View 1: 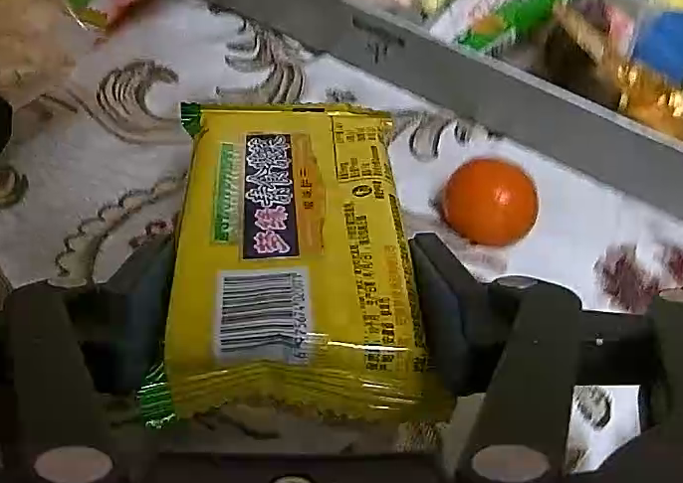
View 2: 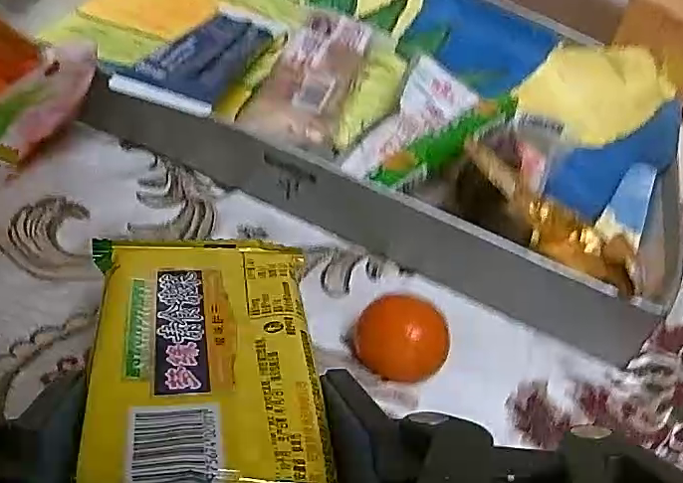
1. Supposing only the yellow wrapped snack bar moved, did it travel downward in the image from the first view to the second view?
yes
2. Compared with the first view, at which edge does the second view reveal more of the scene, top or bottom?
top
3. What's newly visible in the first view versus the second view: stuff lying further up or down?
down
